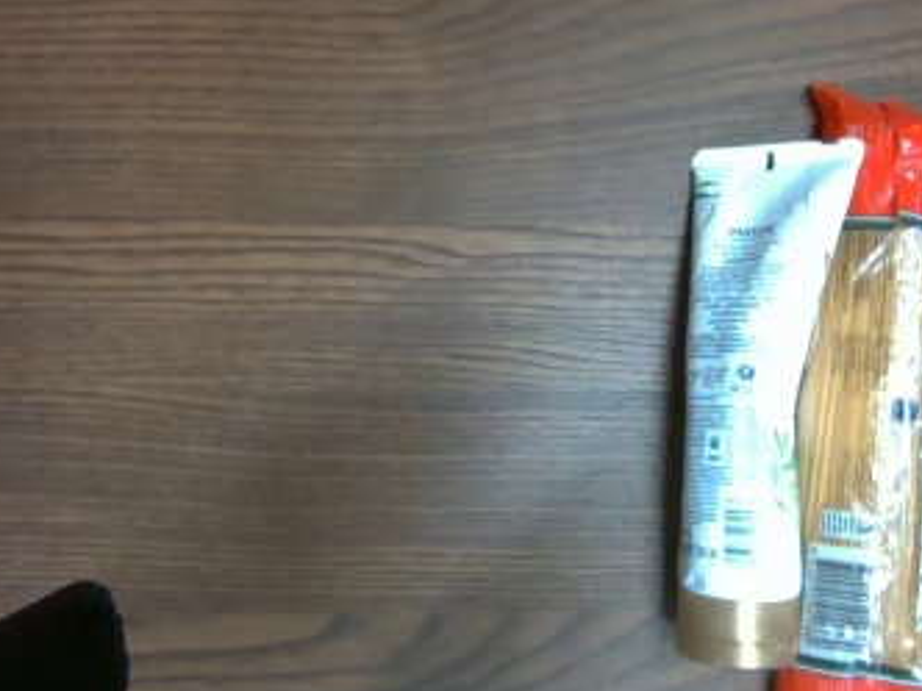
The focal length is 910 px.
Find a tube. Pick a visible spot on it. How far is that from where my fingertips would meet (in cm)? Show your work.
Where the fingertips would meet: at (575, 635), depth ≈ 9.5 cm
Tube: at (773, 190), depth ≈ 37.3 cm
Forward = object depth - fingertip depth = 37.3 - 9.5 = 27.8 cm
Right of the fingertips ≈ 7.9 cm
Down from the fingertips ≈ -8.6 cm
Distance = sqrt(forward^2 + right^2 + down^2) = sqrt(27.8^2 + 7.9^2 + (-8.6)^2) = 30.2 cm
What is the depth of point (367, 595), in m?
0.372
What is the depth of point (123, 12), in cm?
39.0
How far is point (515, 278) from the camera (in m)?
0.392
